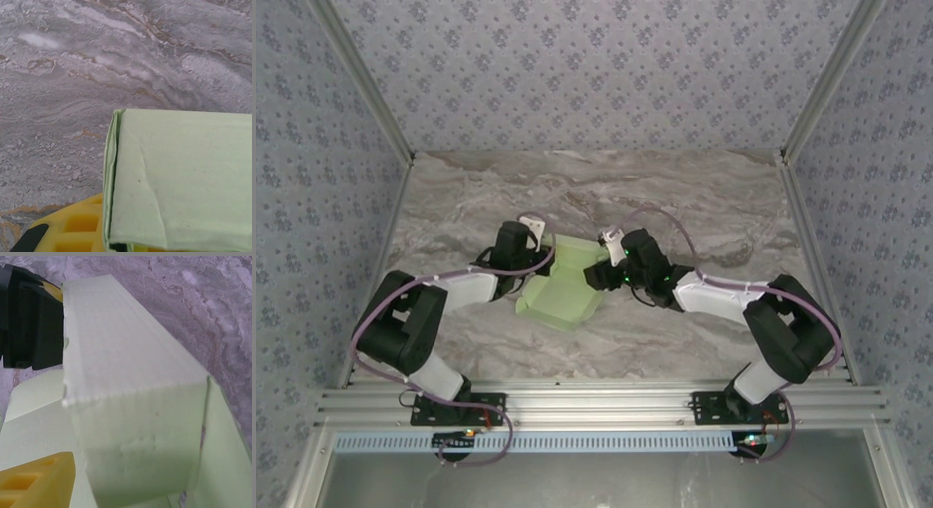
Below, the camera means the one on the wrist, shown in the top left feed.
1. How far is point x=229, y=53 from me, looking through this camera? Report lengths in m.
Around 0.236 m.
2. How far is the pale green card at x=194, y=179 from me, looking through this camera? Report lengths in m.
Around 0.052 m.
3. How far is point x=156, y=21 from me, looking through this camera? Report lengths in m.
Around 0.222 m.
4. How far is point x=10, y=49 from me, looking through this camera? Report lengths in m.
Around 0.164 m.
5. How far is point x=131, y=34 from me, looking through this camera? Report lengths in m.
Around 0.205 m.
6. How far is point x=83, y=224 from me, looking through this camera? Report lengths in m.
Around 0.071 m.
